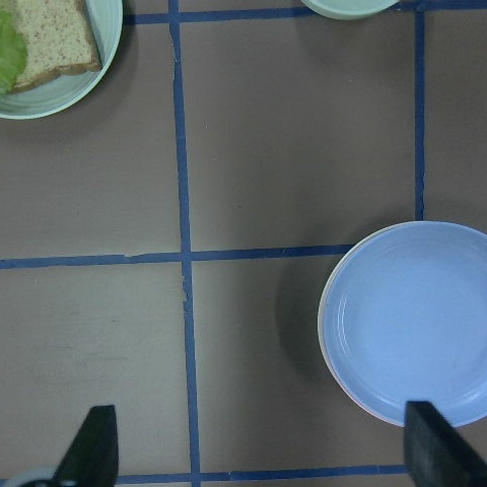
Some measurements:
side offset the cream-white plate at 57,95: Left by 18 cm
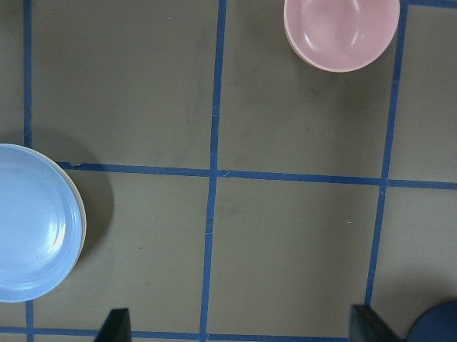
side offset the blue plate at 25,216: Left by 26 cm
